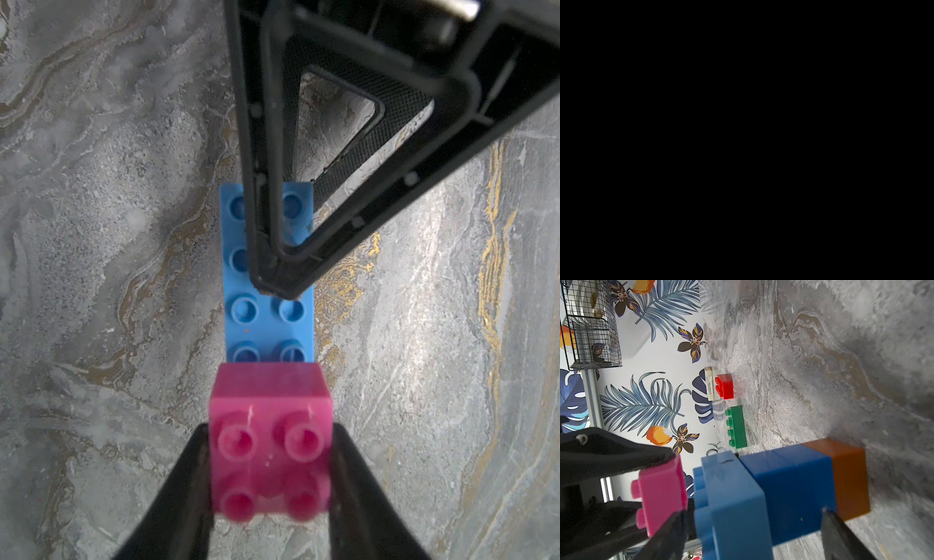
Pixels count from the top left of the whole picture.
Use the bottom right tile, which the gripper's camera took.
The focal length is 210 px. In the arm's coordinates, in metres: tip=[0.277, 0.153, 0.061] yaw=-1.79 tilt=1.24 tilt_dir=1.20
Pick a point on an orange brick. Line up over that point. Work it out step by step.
Orange brick: pixel (849, 477)
Spot straight below the gripper: (859, 494)
Error right in the picture ≈ 0.003 m
Error up in the picture ≈ 0.014 m
Picture right, in the arm's axes = (cos(yaw), sin(yaw)) = (cos(-1.79), sin(-1.79)) = (-0.217, -0.976)
Picture up, in the arm's axes = (-sin(yaw), cos(yaw)) = (0.976, -0.217)
Move = error right × picture right + error up × picture up = 0.003 × (-0.217, -0.976) + 0.014 × (0.976, -0.217) = (0.013, -0.006) m
Target = tip + move = (0.277, 0.153) + (0.013, -0.006) = (0.290, 0.147) m
Length of the move = √(0.013² + (-0.006)²) = 0.014 m
Lined up before moving (within 0.02 m)? 0.014 < 0.02, so yes
